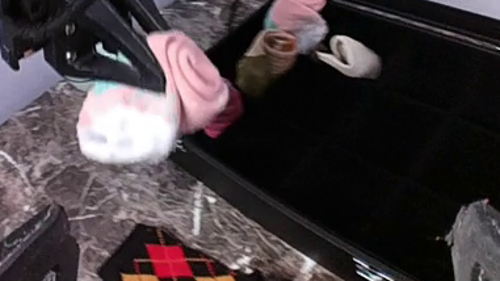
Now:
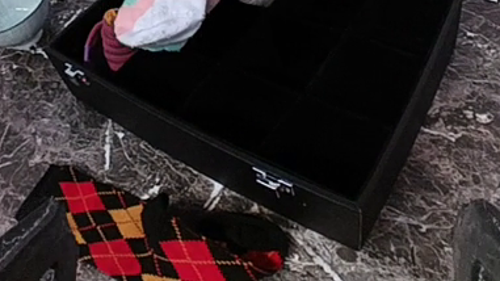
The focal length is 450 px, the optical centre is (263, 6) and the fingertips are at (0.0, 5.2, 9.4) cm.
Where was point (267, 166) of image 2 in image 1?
[367, 257]
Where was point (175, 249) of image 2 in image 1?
out of view
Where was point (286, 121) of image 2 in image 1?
[387, 208]
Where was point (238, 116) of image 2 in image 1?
[337, 198]
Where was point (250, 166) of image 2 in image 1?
[350, 255]
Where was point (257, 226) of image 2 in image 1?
out of view
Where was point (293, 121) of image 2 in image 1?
[393, 208]
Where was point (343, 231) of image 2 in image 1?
out of view
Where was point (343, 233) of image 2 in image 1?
out of view
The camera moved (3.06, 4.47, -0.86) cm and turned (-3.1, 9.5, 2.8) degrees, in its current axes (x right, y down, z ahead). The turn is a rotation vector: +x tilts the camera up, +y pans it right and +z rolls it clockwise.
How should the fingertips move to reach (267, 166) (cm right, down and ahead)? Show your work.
Same point in image 1: (367, 257)
Lens distortion: too large to triangulate
Depth by eye ≈ 28.9 cm
Right of the camera ≈ 0.2 cm
Down from the camera ≈ 10.7 cm
From the fingertips = (right, down, depth) − fingertips = (0.2, 10.7, 28.9) − (0.0, 5.2, 9.4) = (0.2, 5.5, 19.5) cm
Would closing now pinch that exact spot? no
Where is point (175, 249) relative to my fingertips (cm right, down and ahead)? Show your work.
Same point in image 1: out of view, so can't triangulate
Depth by eye ≈ 29.1 cm
Right of the camera ≈ -6.4 cm
Down from the camera ≈ 17.7 cm
From the fingertips = (right, down, depth) − fingertips = (-6.4, 17.7, 29.1) − (0.0, 5.2, 9.4) = (-6.4, 12.5, 19.7) cm
Would closing now pinch that exact spot? no
